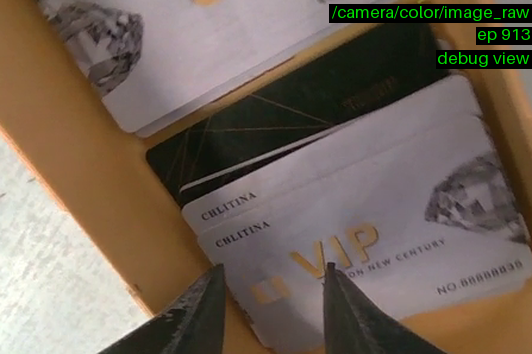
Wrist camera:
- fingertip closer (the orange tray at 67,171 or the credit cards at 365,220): The credit cards
